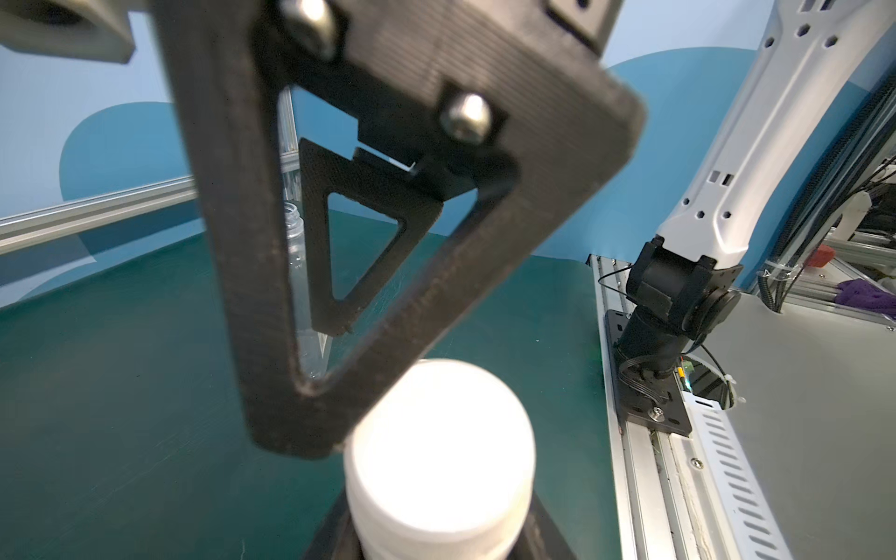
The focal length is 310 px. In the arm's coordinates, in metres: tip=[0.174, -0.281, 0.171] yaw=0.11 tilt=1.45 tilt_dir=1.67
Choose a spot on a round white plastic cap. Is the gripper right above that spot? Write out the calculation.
Round white plastic cap: at (440, 450)
Spot straight below the gripper: (442, 483)
Gap right in the picture ≈ -0.005 m
Gap up in the picture ≈ -0.015 m, after correcting for the viewing angle (in raw pixels, the point is above the landing spot)
Picture right, in the arm's axes = (cos(yaw), sin(yaw)) = (cos(0.11), sin(0.11)) = (0.994, 0.110)
Picture up, in the arm's axes = (-sin(yaw), cos(yaw)) = (-0.110, 0.994)
Move = gap right × picture right + gap up × picture up = -0.005 × (0.994, 0.110) + (-0.015) × (-0.110, 0.994) = (-0.003, -0.015) m
New position = tip + move = (0.174, -0.281) + (-0.003, -0.015) = (0.171, -0.296) m
Length of the move = √((-0.003)² + (-0.015)²) = 0.015 m
Lined up (within 0.02 m)? 0.015 < 0.02, so yes
